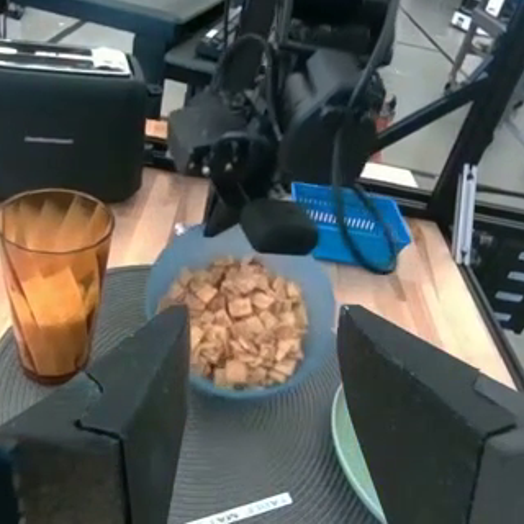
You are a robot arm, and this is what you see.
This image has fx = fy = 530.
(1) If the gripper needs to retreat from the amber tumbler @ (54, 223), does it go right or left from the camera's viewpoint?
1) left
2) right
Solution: 2)
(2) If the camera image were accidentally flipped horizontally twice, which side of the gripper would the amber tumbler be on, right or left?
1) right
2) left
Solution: 2)
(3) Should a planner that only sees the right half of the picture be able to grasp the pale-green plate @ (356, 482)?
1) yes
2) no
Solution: 1)
